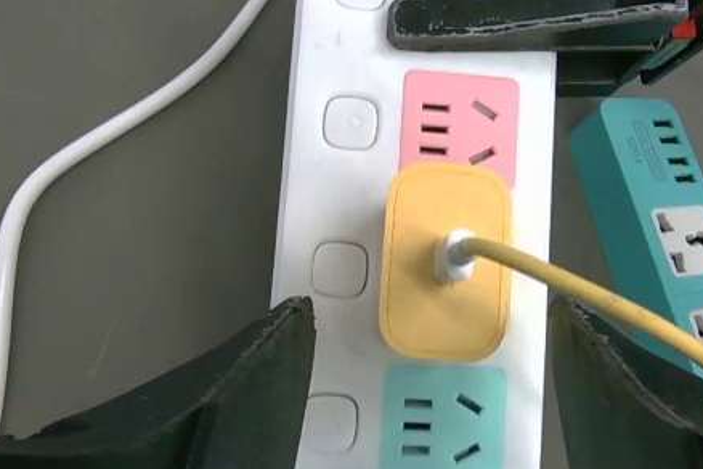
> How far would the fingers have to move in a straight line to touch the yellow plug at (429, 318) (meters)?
0.009 meters
